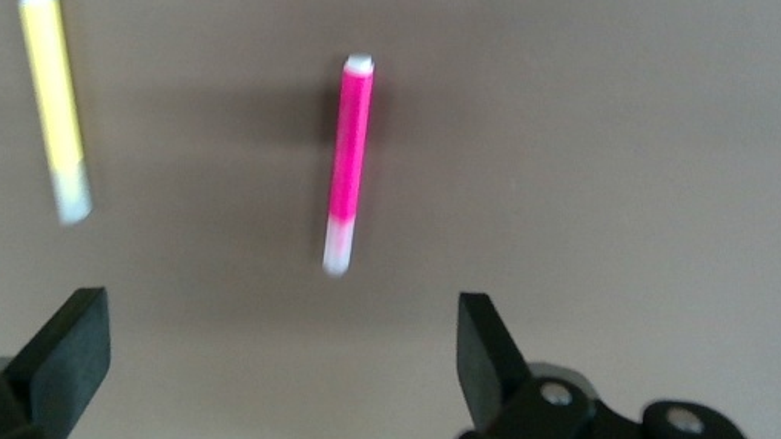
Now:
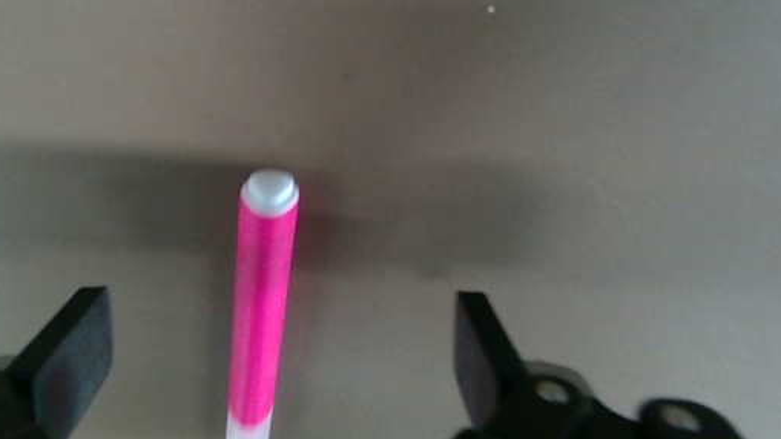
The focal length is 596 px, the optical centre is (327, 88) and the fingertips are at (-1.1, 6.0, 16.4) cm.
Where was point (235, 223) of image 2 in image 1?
[338, 87]
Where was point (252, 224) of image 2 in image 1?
[350, 81]
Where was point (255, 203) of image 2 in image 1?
[352, 69]
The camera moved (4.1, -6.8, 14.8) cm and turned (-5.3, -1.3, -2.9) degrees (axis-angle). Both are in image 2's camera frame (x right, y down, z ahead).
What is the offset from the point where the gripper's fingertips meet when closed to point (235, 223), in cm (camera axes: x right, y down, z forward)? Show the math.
Match in image 1: (338, 87)
Lens distortion: small
Without the rotation = (338, 87) rotated by (5.3, 1.3, 2.9) degrees = (353, 33)
Parallax in y = 33 - 223 = -190 px
Pixels from centre = 33 - 88 = -55 px
Depth = (focal length × move down - pixels from centre × move ahead) / parallax = (596 × (-6.8) - (-55) × 14.8) / (-190) = (-4052.8 - (-814)) / (-190) = -3238.8 / (-190) = 17.0 cm
Right of the camera = (x - centre x) × depth / focal length = (235 - 327) × 17.0 / 596 = -2.6 cm
Down from the camera = (y - centre y) × depth / focal length = (223 - 88) × 17.0 / 596 = 3.9 cm
Offset = (right, down, depth) - fingertips = (-2.6, 3.9, 17.0) - (-1.1, 6.0, 16.4) = (-1.5, -2.1, 0.6) cm
Between the fingers? no
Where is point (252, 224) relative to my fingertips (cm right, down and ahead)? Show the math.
Match in image 1: (350, 81)
Lens distortion: small
Without the rotation = (350, 81) rotated by (5.3, 1.3, 2.9) degrees = (365, 27)
Parallax in y = 27 - 224 = -197 px
Pixels from centre = 27 - 88 = -61 px
Depth = (focal length × move down - pixels from centre × move ahead) / parallax = (596 × (-6.8) - (-61) × 14.8) / (-197) = (-4052.8 - (-902.8)) / (-197) = -3150 / (-197) = 16.0 cm
Right of the camera = (x - centre x) × depth / focal length = (252 - 327) × 16.0 / 596 = -2.0 cm
Down from the camera = (y - centre y) × depth / focal length = (224 - 88) × 16.0 / 596 = 3.7 cm
Offset = (right, down, depth) - fingertips = (-2.0, 3.7, 16.0) - (-1.1, 6.0, 16.4) = (-0.9, -2.3, -0.4) cm
Between the fingers? no
